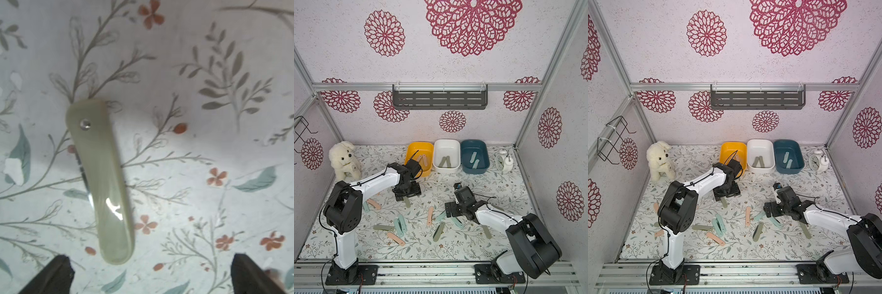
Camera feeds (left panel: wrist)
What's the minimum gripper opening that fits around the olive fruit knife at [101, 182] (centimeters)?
About 2.4 centimeters.
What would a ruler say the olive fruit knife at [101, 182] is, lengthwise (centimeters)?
About 10.6 centimeters.
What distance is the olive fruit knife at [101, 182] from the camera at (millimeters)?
About 128 millimeters.
